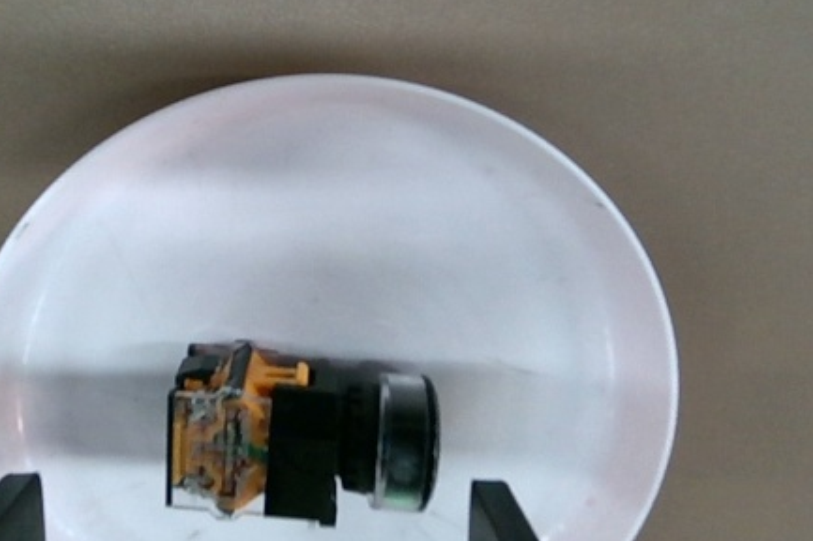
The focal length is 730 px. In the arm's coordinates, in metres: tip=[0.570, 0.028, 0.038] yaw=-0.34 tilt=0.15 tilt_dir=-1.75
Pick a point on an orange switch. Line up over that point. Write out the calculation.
Orange switch: at (295, 434)
Where the gripper would land: (264, 462)
Error right in the picture ≈ 0.007 m
Error up in the picture ≈ 0.007 m
Picture right, in the arm's axes = (cos(yaw), sin(yaw)) = (cos(-0.34), sin(-0.34)) = (0.943, -0.333)
Picture up, in the arm's axes = (-sin(yaw), cos(yaw)) = (0.333, 0.943)
Move = error right * picture right + error up * picture up = 0.007 * (0.943, -0.333) + 0.007 * (0.333, 0.943) = (0.009, 0.004) m
New position = tip + move = (0.570, 0.028) + (0.009, 0.004) = (0.579, 0.032) m
Length of the move = sqrt(0.009^2 + 0.004^2) = 0.010 m
Lined up before moving (within 0.02 m)? 0.010 < 0.02, so yes
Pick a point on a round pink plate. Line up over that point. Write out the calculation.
Round pink plate: at (327, 211)
Where the gripper would land: (264, 462)
Error right in the picture ≈ 0.017 m
Error up in the picture ≈ 0.057 m
Picture right, in the arm's axes = (cos(yaw), sin(yaw)) = (cos(-0.34), sin(-0.34)) = (0.943, -0.333)
Picture up, in the arm's axes = (-sin(yaw), cos(yaw)) = (0.333, 0.943)
Move = error right * picture right + error up * picture up = 0.017 * (0.943, -0.333) + 0.057 * (0.333, 0.943) = (0.035, 0.048) m
New position = tip + move = (0.570, 0.028) + (0.035, 0.048) = (0.605, 0.076) m
Length of the move = sqrt(0.035^2 + 0.048^2) = 0.059 m
Lined up before moving (within 0.02 m)? 0.059 >= 0.02, so no
